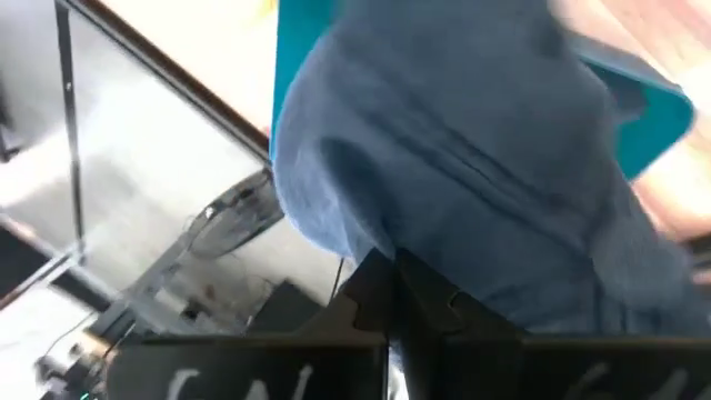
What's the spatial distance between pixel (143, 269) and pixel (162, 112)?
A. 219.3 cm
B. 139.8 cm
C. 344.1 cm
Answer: A
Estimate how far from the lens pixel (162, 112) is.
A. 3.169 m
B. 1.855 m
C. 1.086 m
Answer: B
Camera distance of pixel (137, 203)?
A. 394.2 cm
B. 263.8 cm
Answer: B
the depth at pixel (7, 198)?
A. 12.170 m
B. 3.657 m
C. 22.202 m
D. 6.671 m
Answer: B
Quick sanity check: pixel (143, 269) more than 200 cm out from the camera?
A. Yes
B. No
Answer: A
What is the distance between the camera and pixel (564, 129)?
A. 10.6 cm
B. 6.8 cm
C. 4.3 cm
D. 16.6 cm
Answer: A
